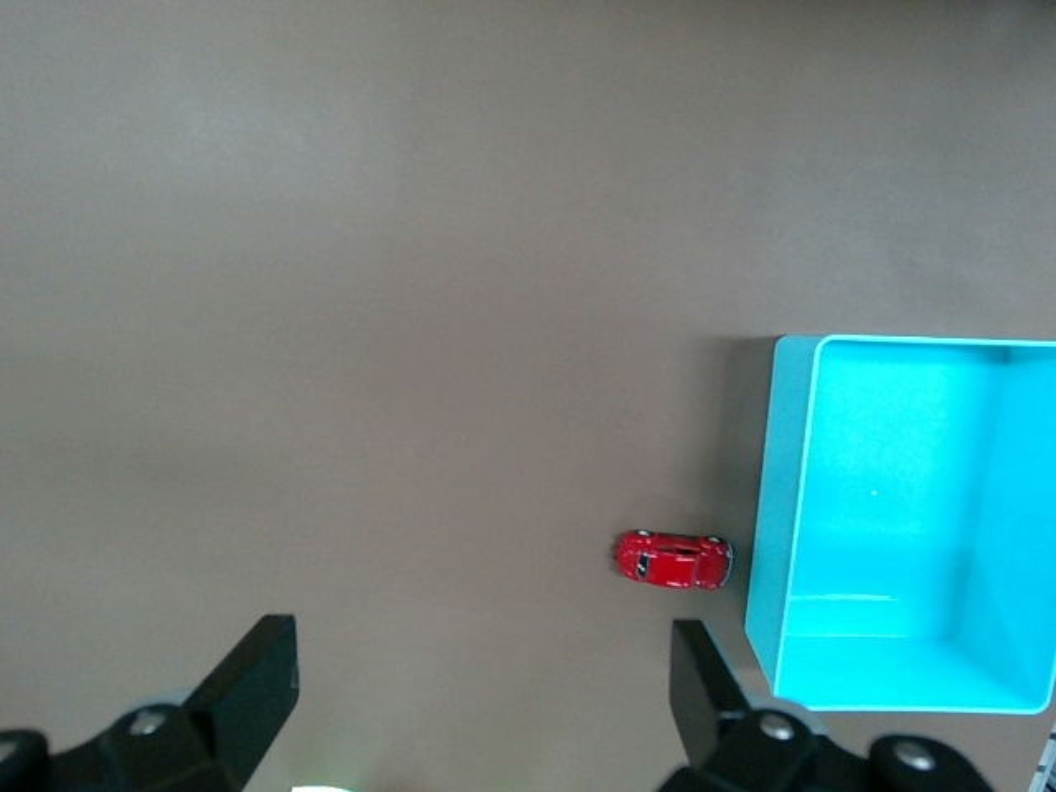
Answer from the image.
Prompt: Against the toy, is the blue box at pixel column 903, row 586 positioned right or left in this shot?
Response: right

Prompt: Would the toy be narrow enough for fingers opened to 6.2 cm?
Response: Yes

